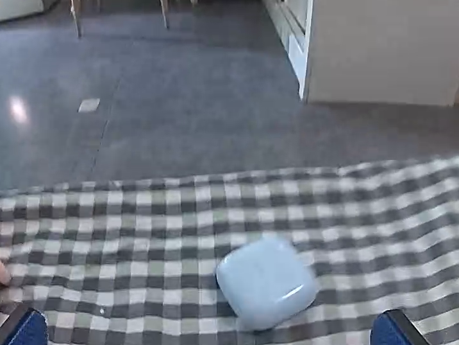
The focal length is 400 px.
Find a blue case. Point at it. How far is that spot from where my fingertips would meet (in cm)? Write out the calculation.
Where the fingertips would meet: pixel (207, 304), depth ≈ 13.1 cm
Blue case: pixel (266, 281), depth ≈ 20.7 cm
Ahead = object depth − fingertip depth = 20.7 − 13.1 = 7.6 cm
Right of the fingertips ≈ 3.1 cm
Down from the fingertips ≈ 0.8 cm
Straight-line distance = √(ahead² + right² + down²) = √(7.6² + 3.1² + 0.8²) = 8.2 cm
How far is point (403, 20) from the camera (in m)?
1.044
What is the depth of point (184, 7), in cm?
199.6
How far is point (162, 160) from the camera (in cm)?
110.5
